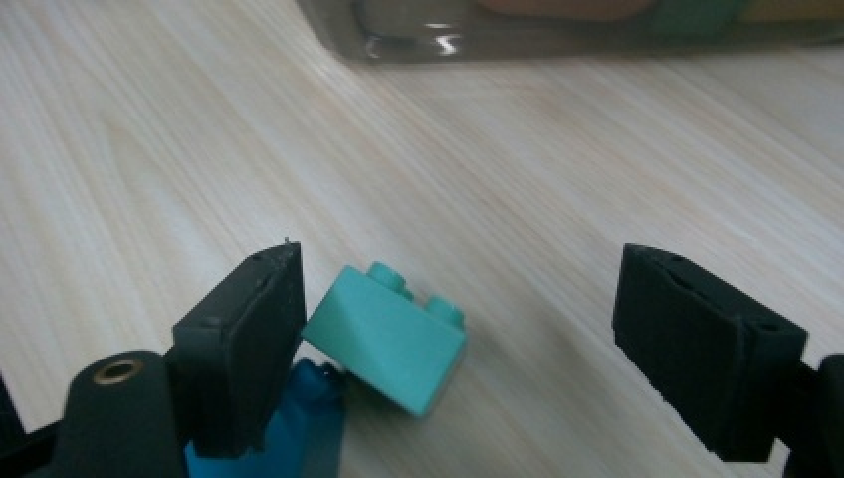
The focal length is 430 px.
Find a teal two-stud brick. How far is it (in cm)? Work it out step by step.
Pixel: (415, 355)
Endpoints: (329, 290), (451, 371)
Apparent span = √((451 − 329)² + (371 − 290)²) = 146 px
Real span ≈ 2.5 cm
Distance from the camera = focal length × real span / apparent span = 430 × 2.5 / 146 = 7.4 cm
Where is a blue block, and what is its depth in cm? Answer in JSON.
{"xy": [303, 439], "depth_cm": 8.5}
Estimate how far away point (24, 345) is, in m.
0.136
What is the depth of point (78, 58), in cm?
17.5
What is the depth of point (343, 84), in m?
0.156
